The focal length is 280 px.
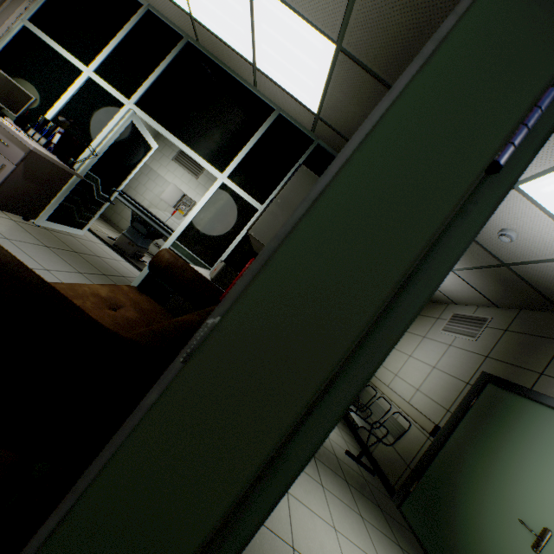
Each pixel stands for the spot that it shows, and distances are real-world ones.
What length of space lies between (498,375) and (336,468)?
2.49 m

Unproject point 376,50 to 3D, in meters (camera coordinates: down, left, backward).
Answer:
(-1.85, -0.82, -2.27)

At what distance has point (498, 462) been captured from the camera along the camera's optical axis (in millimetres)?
3008

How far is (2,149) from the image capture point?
2.94 meters

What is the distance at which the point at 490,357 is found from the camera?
401cm

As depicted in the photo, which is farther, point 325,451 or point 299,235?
point 325,451

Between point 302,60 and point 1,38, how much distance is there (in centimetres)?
408

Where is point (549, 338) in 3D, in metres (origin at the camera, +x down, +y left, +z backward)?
(0.77, -3.41, -3.47)

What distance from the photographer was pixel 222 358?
448mm

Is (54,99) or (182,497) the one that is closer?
(182,497)

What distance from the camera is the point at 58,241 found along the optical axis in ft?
12.0

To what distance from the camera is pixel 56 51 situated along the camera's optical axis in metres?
3.77

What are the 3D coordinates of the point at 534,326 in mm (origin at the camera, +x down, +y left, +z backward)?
(674, -3486, -3750)

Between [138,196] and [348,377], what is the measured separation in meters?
8.09

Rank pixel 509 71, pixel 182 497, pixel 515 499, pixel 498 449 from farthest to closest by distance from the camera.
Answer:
pixel 498 449, pixel 515 499, pixel 509 71, pixel 182 497

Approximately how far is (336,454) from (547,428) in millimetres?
2387

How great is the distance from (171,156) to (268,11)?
18.1 feet

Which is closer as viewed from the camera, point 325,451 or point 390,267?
point 390,267

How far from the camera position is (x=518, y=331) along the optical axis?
3.91 m

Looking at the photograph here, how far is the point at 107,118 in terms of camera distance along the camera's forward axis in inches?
148

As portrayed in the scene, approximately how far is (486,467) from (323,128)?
4418 millimetres

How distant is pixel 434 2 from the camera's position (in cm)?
176

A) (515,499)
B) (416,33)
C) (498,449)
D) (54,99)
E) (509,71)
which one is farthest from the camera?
(54,99)
